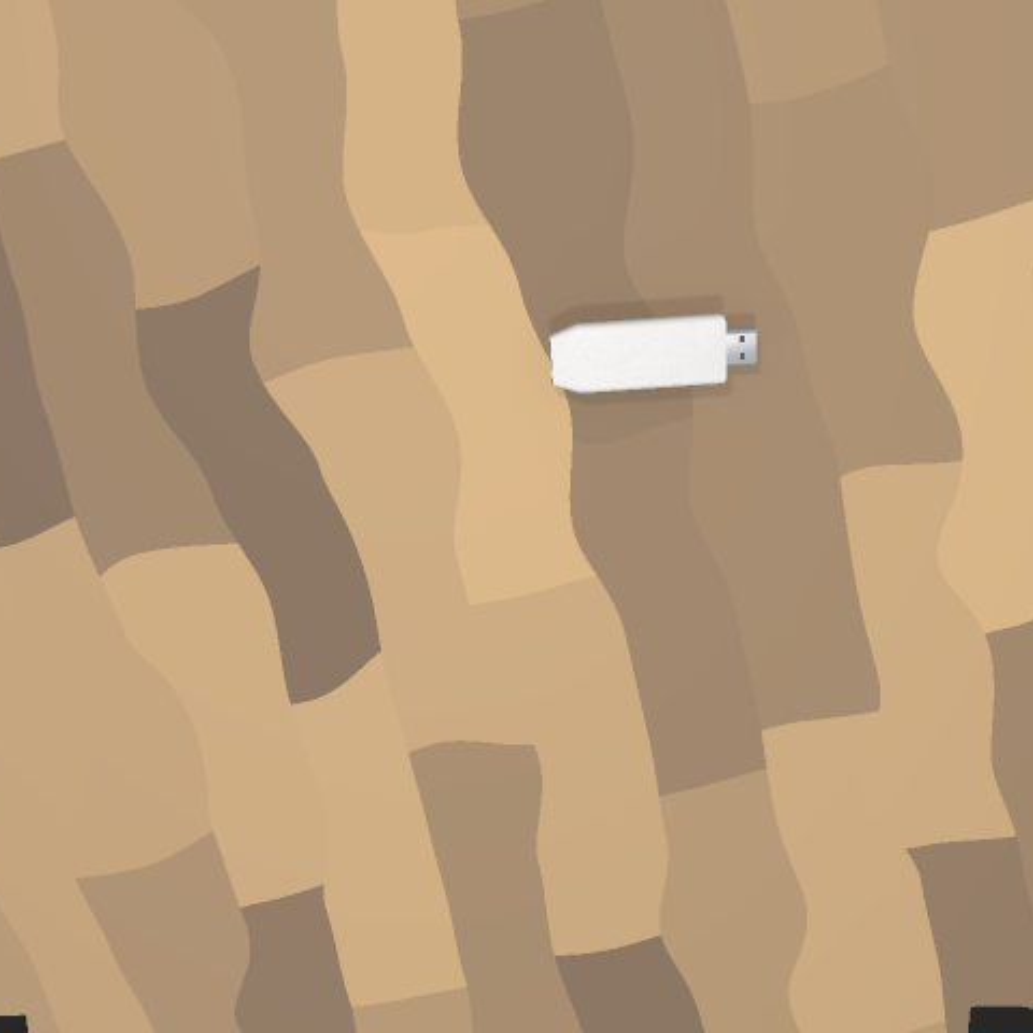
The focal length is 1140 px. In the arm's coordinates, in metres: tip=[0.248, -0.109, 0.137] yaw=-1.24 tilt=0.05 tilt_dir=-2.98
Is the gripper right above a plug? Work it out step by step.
Plug: at (648, 354)
Going straight down, the gripper lands at: (497, 525)
Offset right in the picture ≈ 0.034 m
Offset up in the picture ≈ 0.039 m
Picture right, in the arm's axes = (cos(yaw), sin(yaw)) = (cos(-1.24), sin(-1.24)) = (0.325, -0.946)
Picture up, in the arm's axes = (-sin(yaw), cos(yaw)) = (0.946, 0.325)
Move = offset right · picture right + offset up · picture up = 0.034 · (0.325, -0.946) + 0.039 · (0.946, 0.325) = (0.048, -0.019) m
New position = tip + move = (0.248, -0.109) + (0.048, -0.019) = (0.296, -0.128) m
Distance to move = √(0.048² + (-0.019)²) = 0.052 m
Lined up (within 0.02 m)? 0.052 ≥ 0.02, so no
